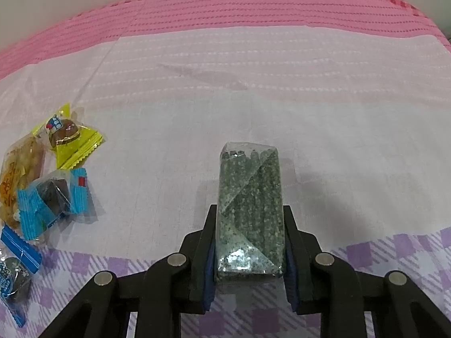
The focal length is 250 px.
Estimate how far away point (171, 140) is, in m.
0.160
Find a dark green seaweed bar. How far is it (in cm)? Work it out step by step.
Position in the image: (251, 199)
Edges: (217, 211), (283, 210)
Apparent size = √((283 - 217)² + (211 - 210)²) = 66 px
Actual size ≈ 2.6 cm
Depth = focal length · actual size / apparent size = 250 · 2.6 / 66 = 9.8 cm
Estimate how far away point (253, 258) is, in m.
0.086
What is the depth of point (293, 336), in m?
0.092
